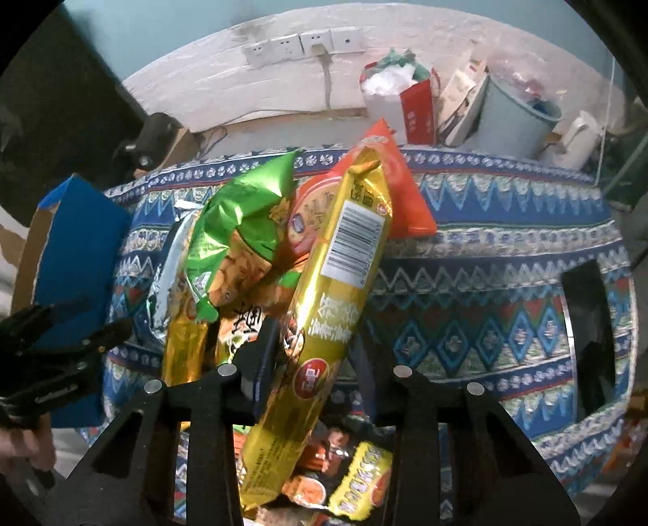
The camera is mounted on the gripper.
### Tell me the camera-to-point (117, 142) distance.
61.5cm from the camera.

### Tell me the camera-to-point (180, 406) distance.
6.2cm from the camera.

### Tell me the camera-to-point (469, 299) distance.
17.7cm from the camera.

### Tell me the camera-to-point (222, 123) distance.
80.3cm from the camera.

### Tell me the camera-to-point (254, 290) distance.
16.1cm from the camera.

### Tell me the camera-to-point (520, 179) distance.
17.3cm from the camera.

